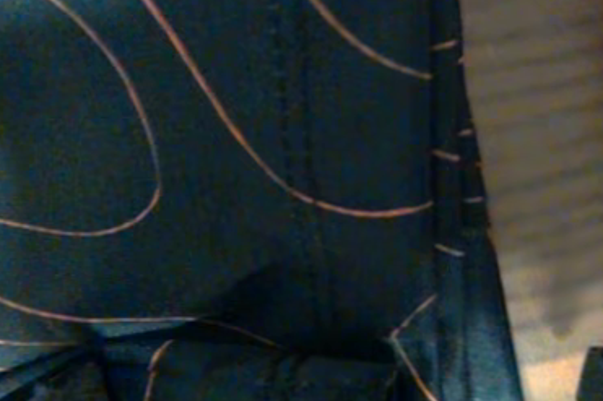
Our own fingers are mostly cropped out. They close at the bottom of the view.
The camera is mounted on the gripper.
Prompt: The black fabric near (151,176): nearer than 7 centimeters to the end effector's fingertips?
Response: Yes.

